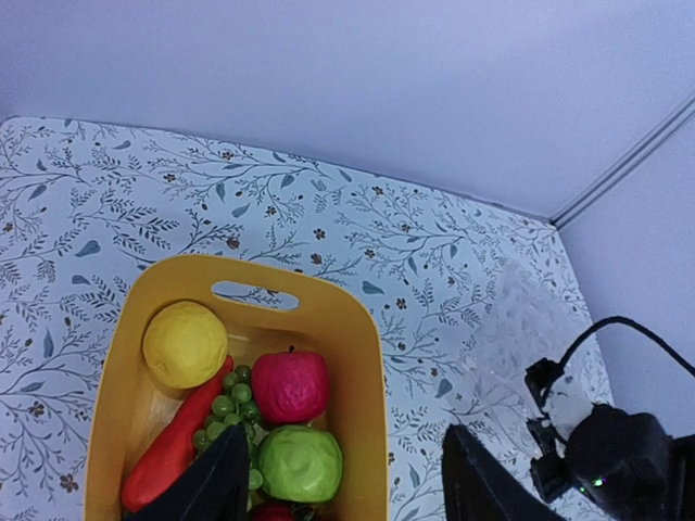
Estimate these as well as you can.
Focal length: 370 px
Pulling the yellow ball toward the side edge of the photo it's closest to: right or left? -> left
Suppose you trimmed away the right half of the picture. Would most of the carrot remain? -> yes
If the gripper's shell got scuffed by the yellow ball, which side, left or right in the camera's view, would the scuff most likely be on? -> left
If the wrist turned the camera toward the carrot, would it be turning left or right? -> left
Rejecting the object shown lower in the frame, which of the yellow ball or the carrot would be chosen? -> the yellow ball
